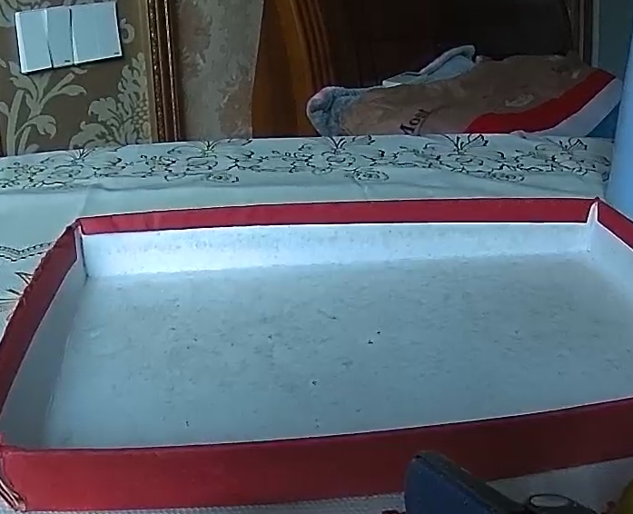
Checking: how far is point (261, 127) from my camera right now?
1.33m

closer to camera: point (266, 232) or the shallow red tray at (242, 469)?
the shallow red tray at (242, 469)

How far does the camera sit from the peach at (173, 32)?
no peach visible

